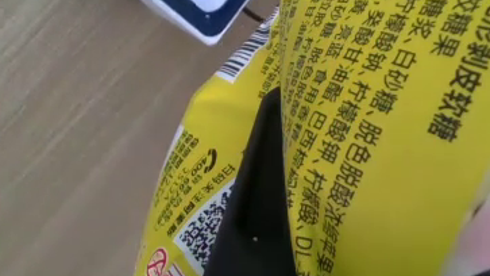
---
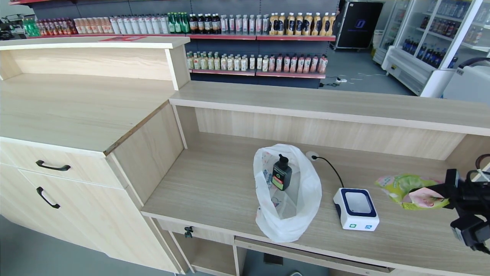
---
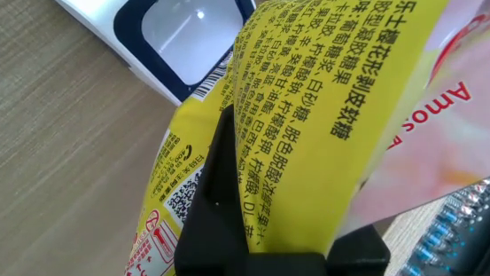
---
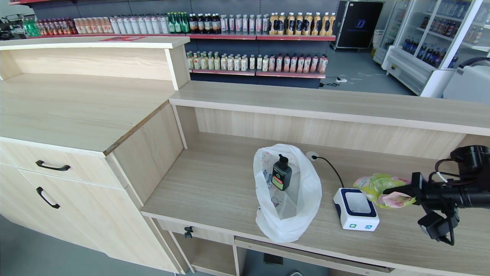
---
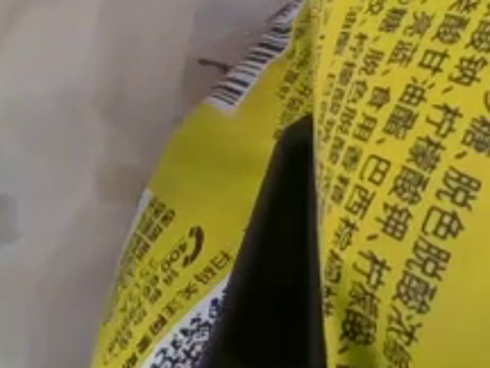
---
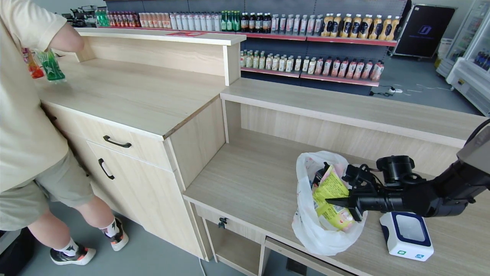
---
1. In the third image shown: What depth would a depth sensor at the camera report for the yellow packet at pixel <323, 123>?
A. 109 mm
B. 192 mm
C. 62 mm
C.
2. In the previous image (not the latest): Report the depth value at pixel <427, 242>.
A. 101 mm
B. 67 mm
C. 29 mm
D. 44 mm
B.
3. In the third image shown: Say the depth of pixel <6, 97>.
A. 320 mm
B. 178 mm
B.
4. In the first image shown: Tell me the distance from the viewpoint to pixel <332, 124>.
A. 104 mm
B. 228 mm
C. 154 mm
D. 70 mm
D.
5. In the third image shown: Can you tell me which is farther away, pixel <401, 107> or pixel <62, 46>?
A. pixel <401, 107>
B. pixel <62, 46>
B.
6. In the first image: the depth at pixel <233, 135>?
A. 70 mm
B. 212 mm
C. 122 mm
C.
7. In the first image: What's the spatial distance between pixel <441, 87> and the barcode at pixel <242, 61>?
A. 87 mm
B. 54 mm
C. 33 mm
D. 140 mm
A.
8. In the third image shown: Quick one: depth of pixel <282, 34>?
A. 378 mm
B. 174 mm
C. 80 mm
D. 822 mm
C.
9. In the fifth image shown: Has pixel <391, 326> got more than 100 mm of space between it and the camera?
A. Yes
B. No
B.
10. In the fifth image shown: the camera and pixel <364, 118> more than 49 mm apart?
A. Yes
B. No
A.
